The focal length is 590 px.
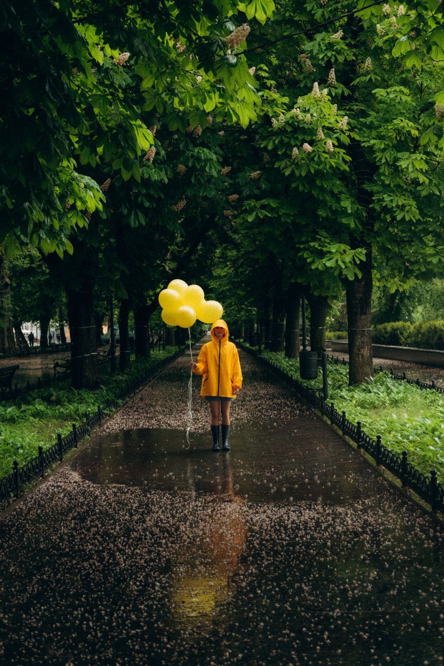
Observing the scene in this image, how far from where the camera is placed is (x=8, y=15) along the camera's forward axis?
176 inches

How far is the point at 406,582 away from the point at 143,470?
189 inches

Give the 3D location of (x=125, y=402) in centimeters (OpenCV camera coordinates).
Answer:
(-265, 189, 1625)

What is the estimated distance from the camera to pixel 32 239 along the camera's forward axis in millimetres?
6457

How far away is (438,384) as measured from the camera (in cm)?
1903

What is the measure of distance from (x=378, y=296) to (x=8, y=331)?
87.6 ft

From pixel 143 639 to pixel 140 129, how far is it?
4934mm

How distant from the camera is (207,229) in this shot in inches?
879

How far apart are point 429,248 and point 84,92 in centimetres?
1018

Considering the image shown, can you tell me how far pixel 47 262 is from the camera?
50.0 ft

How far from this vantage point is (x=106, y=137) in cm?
594

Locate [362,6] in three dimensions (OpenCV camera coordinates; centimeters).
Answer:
(144, -336, 611)

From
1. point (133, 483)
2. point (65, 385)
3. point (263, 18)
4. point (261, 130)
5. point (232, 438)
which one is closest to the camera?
point (263, 18)

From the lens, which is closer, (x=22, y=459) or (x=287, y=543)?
(x=287, y=543)

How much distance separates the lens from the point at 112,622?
4145mm

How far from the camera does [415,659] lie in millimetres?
3588

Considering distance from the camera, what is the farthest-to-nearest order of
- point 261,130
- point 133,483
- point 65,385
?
point 65,385, point 261,130, point 133,483

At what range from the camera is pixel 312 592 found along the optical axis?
4.49 m

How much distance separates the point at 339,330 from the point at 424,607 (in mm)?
59286

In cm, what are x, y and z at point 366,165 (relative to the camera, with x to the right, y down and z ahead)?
(366, -422, 1502)

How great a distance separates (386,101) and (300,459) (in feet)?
27.0

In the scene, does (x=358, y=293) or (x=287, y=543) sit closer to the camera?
(x=287, y=543)

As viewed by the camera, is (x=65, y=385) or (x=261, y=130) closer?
(x=261, y=130)
